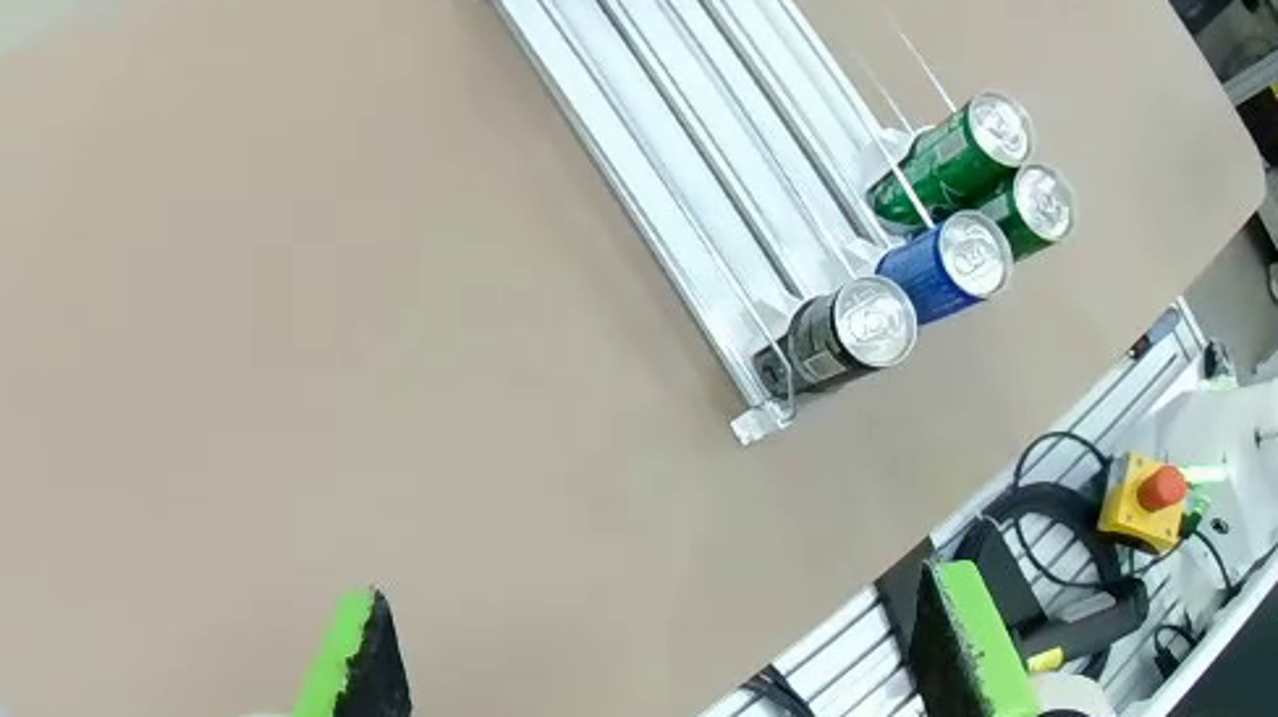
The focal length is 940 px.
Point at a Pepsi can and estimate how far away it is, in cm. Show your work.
Location: (949, 268)
Endpoints: (929, 231), (970, 304)
Apparent size = √((970 - 929)² + (304 - 231)²) = 84 px
True size ≈ 4.8 cm
Depth = focal length · true size / apparent size = 940 · 4.8 / 84 = 53.7 cm
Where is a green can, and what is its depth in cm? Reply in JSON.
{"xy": [1033, 208], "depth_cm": 53.1}
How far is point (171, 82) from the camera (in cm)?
55.4
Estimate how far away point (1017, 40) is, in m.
0.75
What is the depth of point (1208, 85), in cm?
82.5
